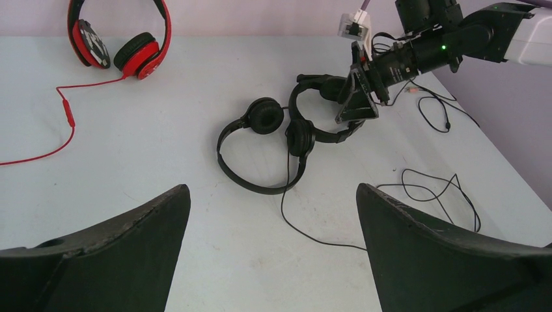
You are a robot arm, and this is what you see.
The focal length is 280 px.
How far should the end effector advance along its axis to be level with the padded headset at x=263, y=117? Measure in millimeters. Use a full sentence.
Projected onto the approach axis, the distance from the fingertips to the padded headset at x=263, y=117 comes to 300 mm.
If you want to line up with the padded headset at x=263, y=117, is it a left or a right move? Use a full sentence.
For alignment with the padded headset at x=263, y=117, the direction of travel is left.
